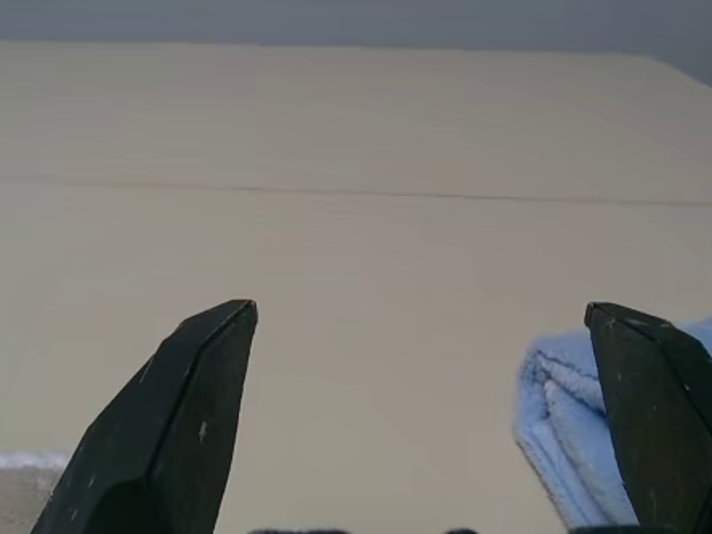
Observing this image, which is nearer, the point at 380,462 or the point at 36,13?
the point at 380,462

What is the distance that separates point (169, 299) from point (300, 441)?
0.431 ft

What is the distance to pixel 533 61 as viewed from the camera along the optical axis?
92.7 centimetres

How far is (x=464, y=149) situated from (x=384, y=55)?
1.479ft

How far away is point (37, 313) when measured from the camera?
32.1 centimetres

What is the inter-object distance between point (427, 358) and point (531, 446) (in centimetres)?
7.1

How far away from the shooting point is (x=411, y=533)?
20.8cm

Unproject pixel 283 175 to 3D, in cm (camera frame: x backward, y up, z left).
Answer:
(-50.3, 7.3, 5.8)

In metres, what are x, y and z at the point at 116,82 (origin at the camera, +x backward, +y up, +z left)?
(-0.787, 0.231, 0.300)

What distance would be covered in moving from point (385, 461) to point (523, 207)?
0.273 meters

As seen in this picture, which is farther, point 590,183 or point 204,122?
point 204,122

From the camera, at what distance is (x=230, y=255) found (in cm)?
38.2

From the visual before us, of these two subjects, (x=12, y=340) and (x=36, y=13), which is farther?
(x=36, y=13)

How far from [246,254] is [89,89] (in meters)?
0.501

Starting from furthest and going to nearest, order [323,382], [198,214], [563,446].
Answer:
[198,214], [323,382], [563,446]

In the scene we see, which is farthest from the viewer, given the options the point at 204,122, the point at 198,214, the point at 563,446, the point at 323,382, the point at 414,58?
the point at 414,58

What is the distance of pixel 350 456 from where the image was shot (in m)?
0.238

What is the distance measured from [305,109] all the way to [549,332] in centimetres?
43.8

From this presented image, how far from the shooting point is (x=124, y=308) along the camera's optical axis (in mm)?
327

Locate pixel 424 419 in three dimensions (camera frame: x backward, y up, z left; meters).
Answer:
(-0.256, -0.061, -0.028)

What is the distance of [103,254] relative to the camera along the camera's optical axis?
38.2 cm

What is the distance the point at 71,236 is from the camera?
40.3 centimetres

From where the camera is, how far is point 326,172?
0.512m
